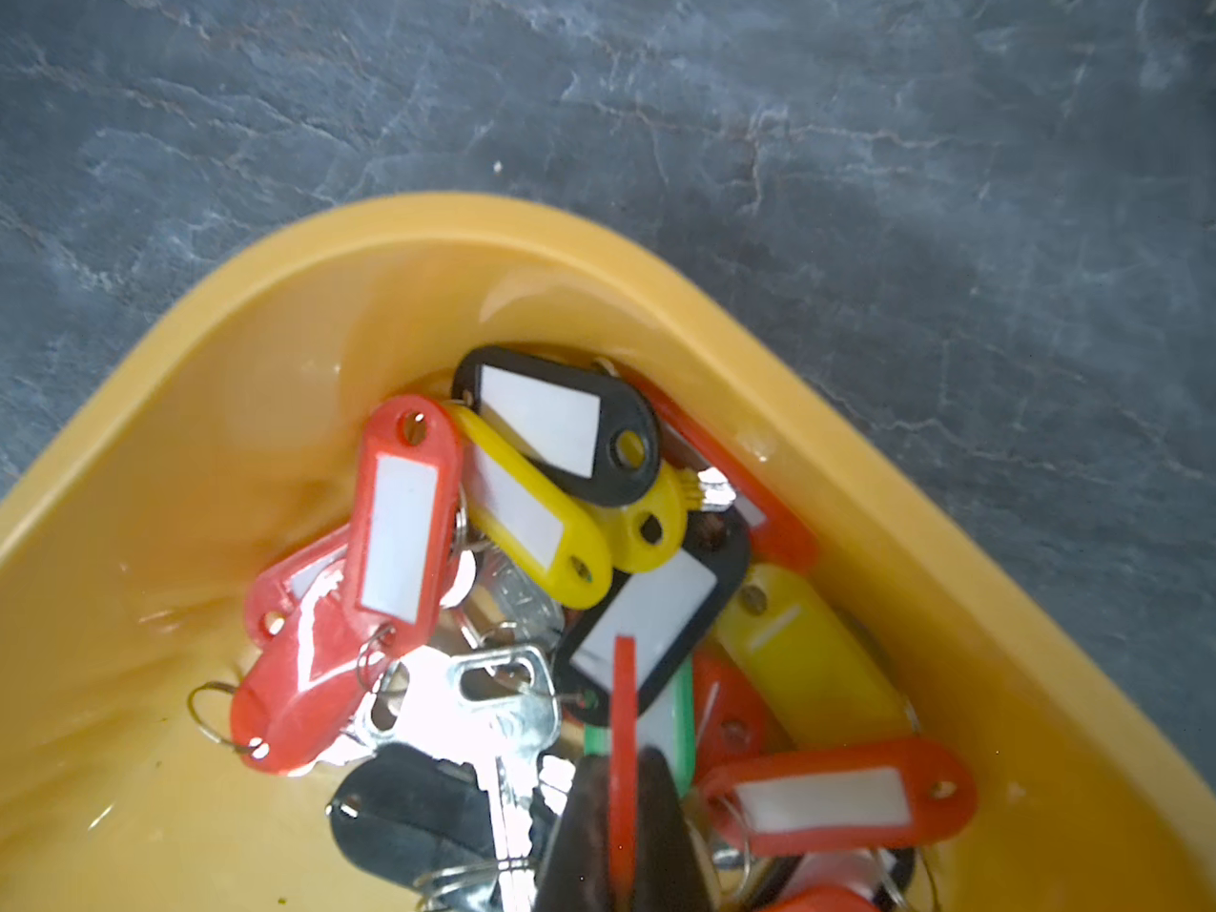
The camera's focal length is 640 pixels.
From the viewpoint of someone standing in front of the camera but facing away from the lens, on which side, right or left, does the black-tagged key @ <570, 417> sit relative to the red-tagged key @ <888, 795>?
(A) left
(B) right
A
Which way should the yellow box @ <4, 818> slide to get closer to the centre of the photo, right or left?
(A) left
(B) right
B
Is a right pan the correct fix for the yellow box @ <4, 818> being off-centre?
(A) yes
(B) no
B
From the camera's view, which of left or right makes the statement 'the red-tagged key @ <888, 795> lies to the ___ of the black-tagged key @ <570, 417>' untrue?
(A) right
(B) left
B
